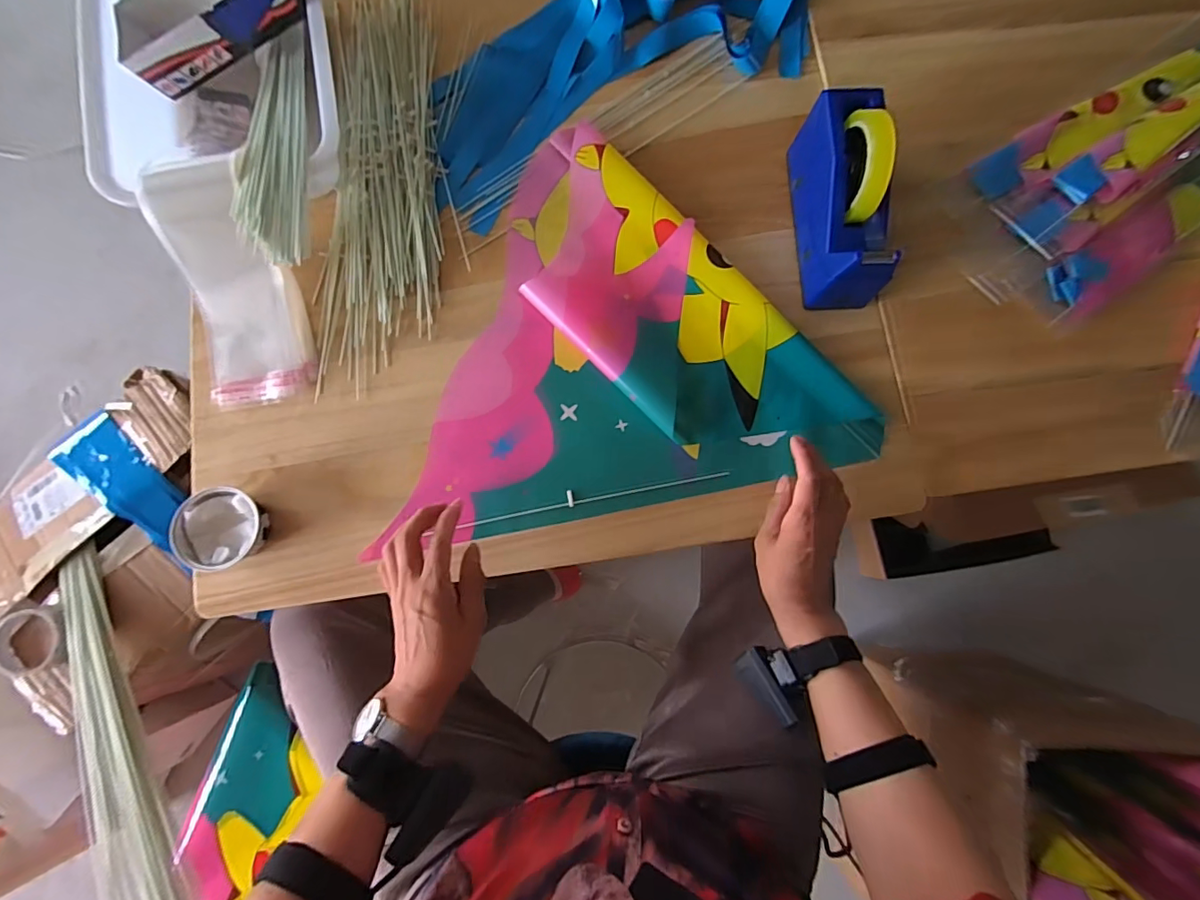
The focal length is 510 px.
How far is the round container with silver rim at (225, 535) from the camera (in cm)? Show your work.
Opposite edges: (169, 530), (267, 530)
True size ~ 10.0 cm
Size in pixels = 267 - 169 = 98 px
Depth = focal length * true size / size in pixels = 510 * 10.0 / 98 = 52.0 cm
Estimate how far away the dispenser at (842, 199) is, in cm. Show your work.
Opposite edges: (839, 88), (845, 309)
True size ~ 23.3 cm
Size in pixels = sqrt((845 - 839)**2 + (309 - 88)**2) = 221 px
Depth = focal length * true size / size in pixels = 510 * 23.3 / 221 = 53.8 cm
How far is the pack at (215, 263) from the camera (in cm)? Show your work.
Opposite edges: (184, 160), (276, 402)
True size ~ 27.2 cm
Size in pixels = sqrt((276 - 184)**2 + (402 - 160)**2) = 259 px
Depth = focal length * true size / size in pixels = 510 * 27.2 / 259 = 53.6 cm
